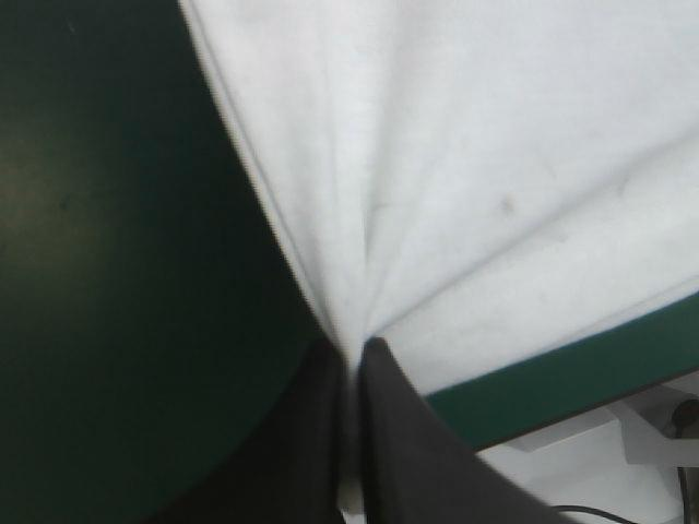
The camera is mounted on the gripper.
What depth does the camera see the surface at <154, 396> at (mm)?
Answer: About 168 mm from the camera.
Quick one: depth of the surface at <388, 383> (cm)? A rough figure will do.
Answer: Roughly 9 cm from the viewpoint.
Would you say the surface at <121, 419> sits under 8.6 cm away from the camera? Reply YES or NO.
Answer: NO
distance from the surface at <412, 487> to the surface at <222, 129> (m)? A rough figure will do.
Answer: Roughly 0.11 m.
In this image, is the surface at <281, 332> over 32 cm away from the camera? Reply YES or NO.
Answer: NO
